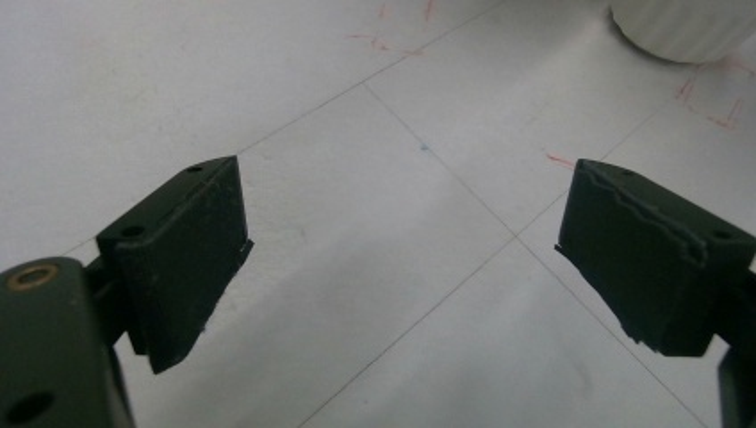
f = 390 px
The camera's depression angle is 65°.
